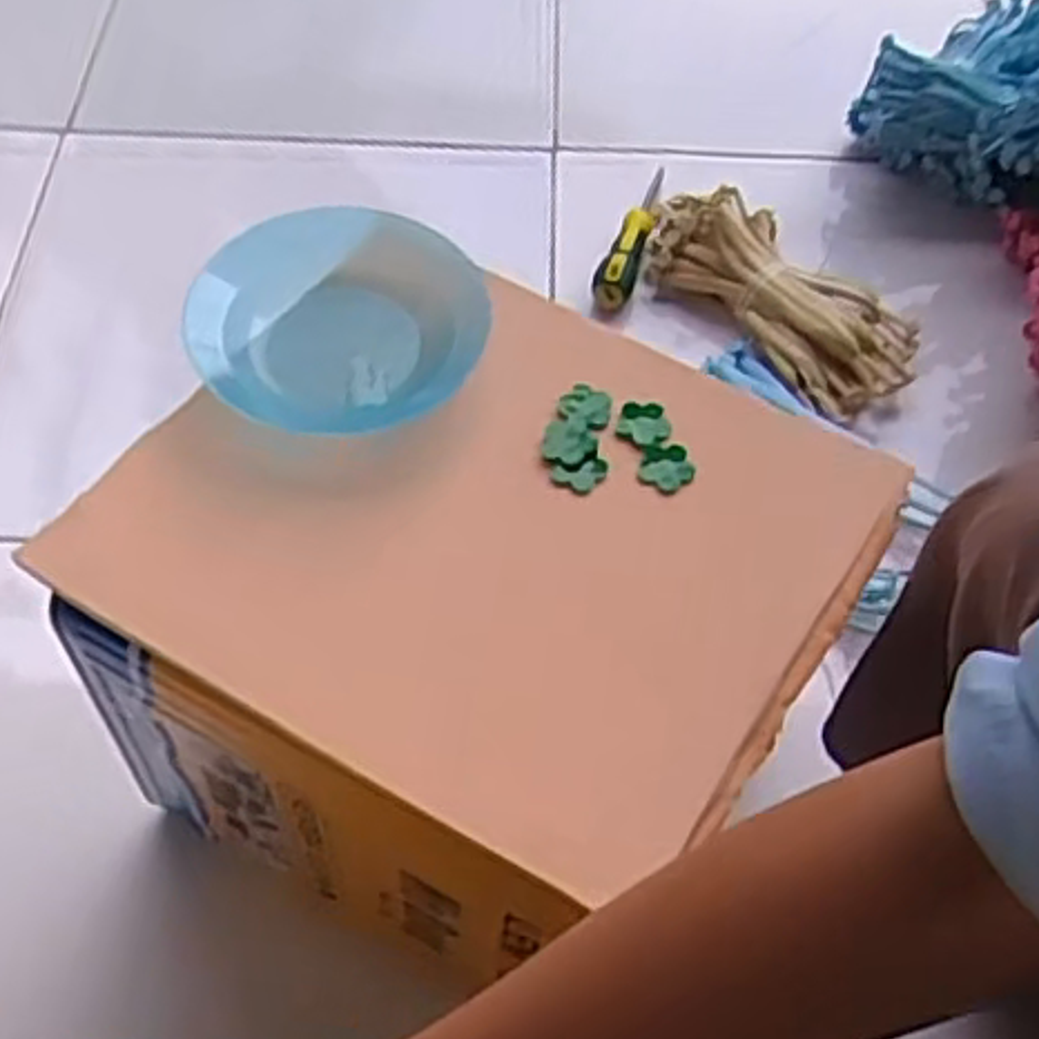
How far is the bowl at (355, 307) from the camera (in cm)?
54.2
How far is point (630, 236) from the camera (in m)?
0.928
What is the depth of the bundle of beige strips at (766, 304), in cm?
88.8
